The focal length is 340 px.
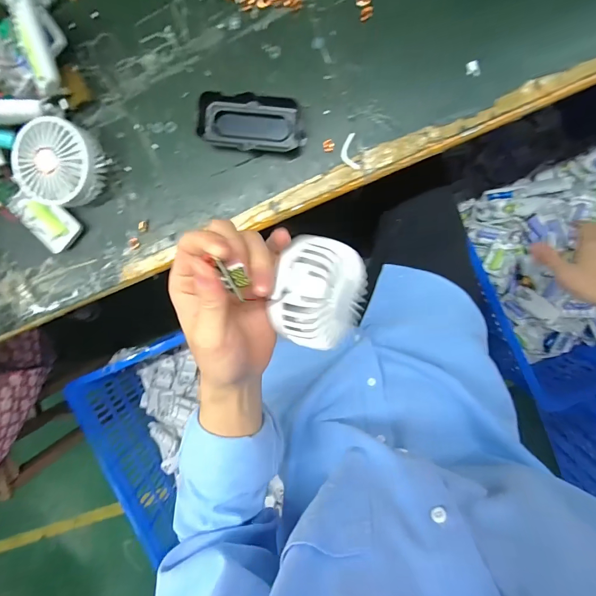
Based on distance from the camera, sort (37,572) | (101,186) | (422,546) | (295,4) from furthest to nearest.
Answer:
(37,572)
(101,186)
(295,4)
(422,546)

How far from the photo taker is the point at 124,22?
0.357 metres

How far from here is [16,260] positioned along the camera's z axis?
0.425m

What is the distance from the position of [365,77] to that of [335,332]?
0.888 ft

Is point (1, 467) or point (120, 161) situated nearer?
point (120, 161)

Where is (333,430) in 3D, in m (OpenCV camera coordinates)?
(0.043, 0.159, 0.404)

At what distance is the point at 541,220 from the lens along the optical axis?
2.322 feet

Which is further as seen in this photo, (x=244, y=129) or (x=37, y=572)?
(x=37, y=572)

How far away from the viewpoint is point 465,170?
0.855 metres

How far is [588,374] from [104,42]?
989mm

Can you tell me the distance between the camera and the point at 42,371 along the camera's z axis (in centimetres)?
80.0

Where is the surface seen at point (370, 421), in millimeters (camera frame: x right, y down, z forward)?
(91, 155, 421)

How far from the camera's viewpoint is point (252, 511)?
1.086ft

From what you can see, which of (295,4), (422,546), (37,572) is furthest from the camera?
(37,572)

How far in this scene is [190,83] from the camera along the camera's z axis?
1.187 ft

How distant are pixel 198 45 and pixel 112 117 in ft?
0.405

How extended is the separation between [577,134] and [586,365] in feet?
1.753

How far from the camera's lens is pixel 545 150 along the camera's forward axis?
31.24 inches

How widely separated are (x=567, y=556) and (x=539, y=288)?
642 mm

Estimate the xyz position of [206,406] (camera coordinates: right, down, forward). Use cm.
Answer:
(-7.5, 8.9, 27.6)

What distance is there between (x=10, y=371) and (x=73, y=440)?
0.292m

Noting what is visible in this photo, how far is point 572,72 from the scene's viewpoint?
12.80 inches

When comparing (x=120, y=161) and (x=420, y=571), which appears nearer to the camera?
(x=420, y=571)
